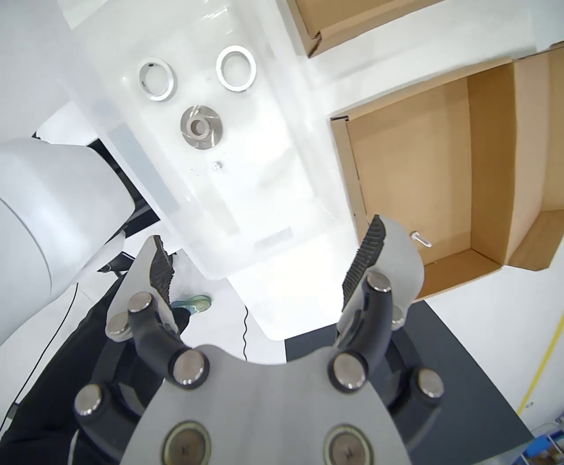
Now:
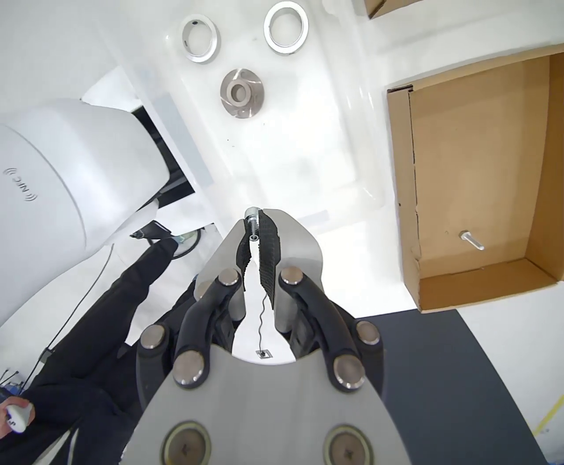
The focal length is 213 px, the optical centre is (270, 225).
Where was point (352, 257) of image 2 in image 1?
[320, 267]
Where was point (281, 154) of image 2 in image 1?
[243, 179]
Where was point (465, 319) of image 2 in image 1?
[434, 308]
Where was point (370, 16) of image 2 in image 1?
[309, 56]
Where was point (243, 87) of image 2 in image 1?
[202, 122]
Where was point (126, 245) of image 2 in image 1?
[92, 281]
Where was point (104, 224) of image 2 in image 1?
[70, 263]
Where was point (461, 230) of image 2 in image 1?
[410, 231]
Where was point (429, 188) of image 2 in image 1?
[377, 198]
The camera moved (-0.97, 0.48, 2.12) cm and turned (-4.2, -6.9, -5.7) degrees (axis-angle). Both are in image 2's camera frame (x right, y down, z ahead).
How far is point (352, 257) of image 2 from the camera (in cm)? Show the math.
Match in image 1: (320, 267)
Lens distortion: small
With the camera's turn undone = (320, 267) rotated by (4.2, 6.9, 5.7) degrees = (343, 258)
Disparity in x = 343 - 352 = -9 px, too small to triangulate
Depth ≈ 36.9 cm
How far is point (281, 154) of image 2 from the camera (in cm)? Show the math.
Match in image 1: (243, 179)
Lens distortion: small
With the camera's turn undone = (243, 179) rotated by (4.2, 6.9, 5.7) degrees = (274, 162)
Disparity in y = 162 - 154 = 8 px, too small to triangulate
Depth ≈ 30.1 cm
